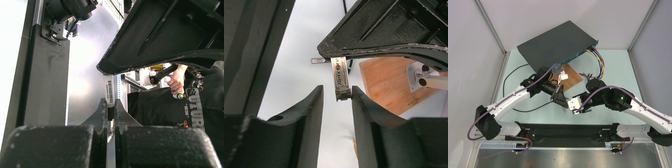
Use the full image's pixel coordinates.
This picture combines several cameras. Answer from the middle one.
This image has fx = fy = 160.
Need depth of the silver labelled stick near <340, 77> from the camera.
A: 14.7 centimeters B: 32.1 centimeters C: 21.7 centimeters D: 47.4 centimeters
A: 14.7 centimeters
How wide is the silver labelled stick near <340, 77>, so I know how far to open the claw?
1.4 centimeters
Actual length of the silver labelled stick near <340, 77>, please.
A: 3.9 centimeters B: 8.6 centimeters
A: 3.9 centimeters
